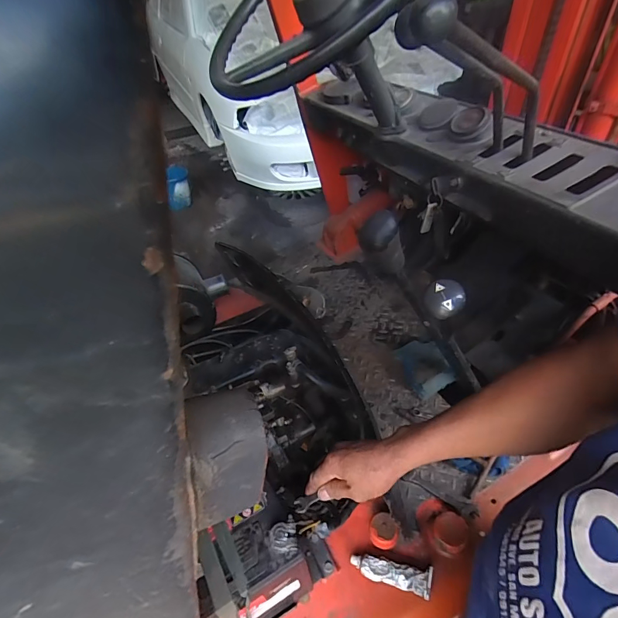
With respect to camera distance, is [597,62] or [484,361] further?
[597,62]

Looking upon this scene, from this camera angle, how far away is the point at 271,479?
2.141 ft

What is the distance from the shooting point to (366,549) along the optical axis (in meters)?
0.645

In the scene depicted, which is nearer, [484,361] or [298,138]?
[484,361]

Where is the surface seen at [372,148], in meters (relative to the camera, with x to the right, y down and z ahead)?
(0.130, -0.328, 0.753)

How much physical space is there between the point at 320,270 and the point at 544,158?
27.75 inches

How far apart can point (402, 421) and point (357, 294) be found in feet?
1.304

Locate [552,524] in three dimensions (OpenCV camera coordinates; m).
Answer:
(0.175, 0.155, 0.264)

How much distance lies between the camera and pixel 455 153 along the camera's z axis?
59.8 cm

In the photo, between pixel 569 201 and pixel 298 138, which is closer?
pixel 569 201

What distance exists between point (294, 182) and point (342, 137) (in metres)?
1.176

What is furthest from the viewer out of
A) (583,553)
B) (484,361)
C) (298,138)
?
(298,138)

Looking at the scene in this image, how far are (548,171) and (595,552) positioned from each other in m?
0.474

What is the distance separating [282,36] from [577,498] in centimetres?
96.1

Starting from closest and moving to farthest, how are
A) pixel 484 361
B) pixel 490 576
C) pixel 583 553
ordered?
1. pixel 583 553
2. pixel 490 576
3. pixel 484 361

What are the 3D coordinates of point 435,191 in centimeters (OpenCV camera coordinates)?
(20.8, -19.4, 60.4)

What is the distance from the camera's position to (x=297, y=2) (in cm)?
51.3

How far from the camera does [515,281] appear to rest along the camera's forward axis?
2.846 ft

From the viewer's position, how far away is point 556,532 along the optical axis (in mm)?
258

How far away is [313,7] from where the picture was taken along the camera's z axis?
50.6 centimetres

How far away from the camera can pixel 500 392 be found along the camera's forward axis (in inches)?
15.72

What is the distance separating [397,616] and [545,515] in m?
0.448

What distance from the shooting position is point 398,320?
976mm
